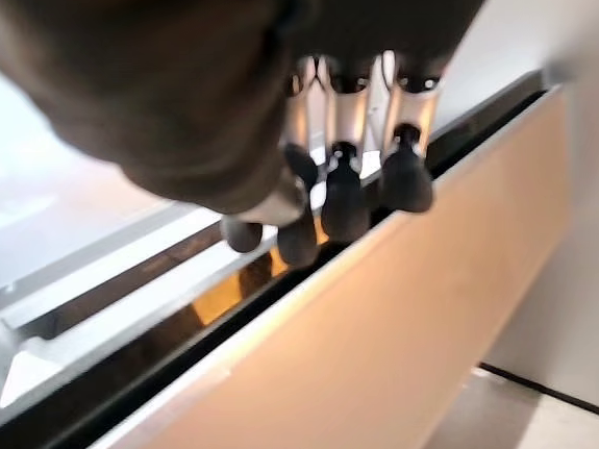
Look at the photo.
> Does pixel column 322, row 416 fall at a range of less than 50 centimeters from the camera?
yep
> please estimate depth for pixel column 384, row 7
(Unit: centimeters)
6.9 centimeters.
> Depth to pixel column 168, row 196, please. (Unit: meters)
Roughly 0.072 meters from the viewpoint.
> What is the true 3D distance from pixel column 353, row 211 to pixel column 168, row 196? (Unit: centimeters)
I get 6.8 centimeters.
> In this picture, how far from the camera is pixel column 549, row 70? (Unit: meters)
Pixel column 549, row 70 sits about 0.586 meters away.
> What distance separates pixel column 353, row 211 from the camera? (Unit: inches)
The camera is 4.7 inches from pixel column 353, row 211.
